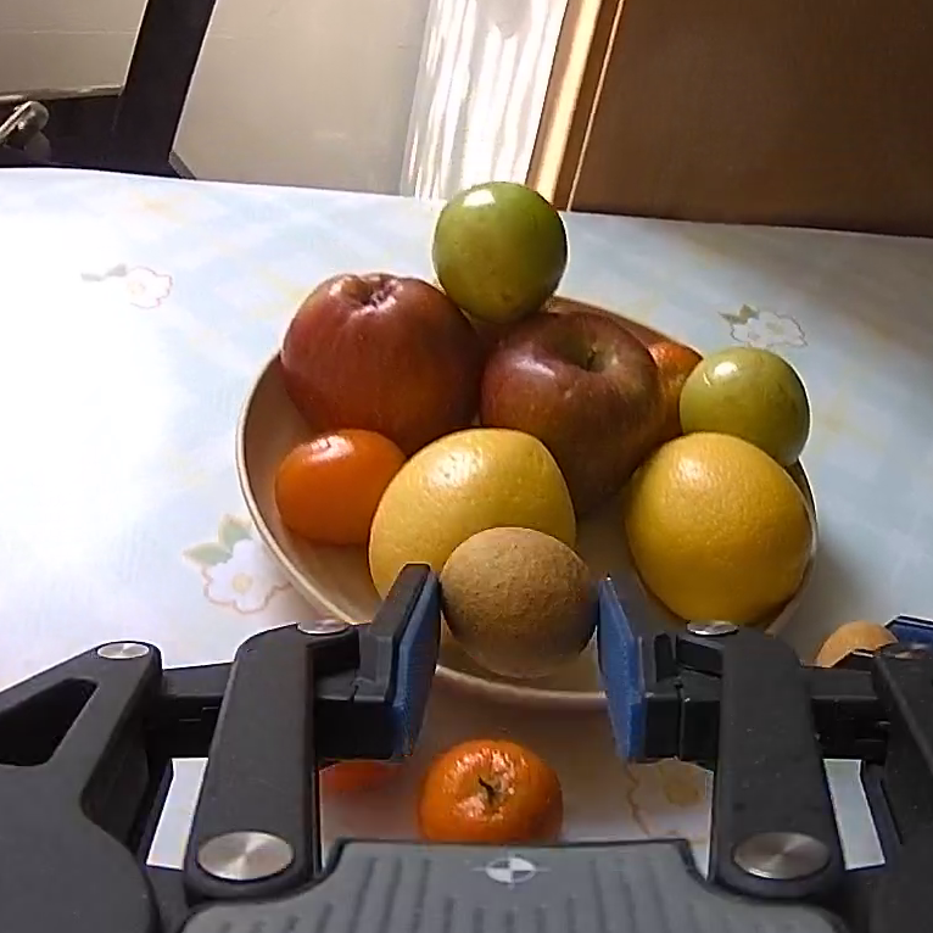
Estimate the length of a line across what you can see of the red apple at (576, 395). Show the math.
Actual size ≈ 5.9 cm
Edge pixels: (509, 330), (641, 458)
Apparent size = sqrt((641 - 509)^2 + (458 - 330)^2) = 184 px
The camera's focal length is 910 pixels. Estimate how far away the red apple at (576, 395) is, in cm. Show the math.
Distance = focal length * actual size / apparent size = 910 * 5.9 / 184 = 29.2 cm
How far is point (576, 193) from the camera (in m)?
0.558
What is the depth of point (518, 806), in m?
0.198
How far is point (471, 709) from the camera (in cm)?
24.8
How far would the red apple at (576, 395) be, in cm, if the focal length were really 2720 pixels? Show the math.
Distance = focal length * actual size / apparent size = 2720 * 5.9 / 184 = 87.2 cm
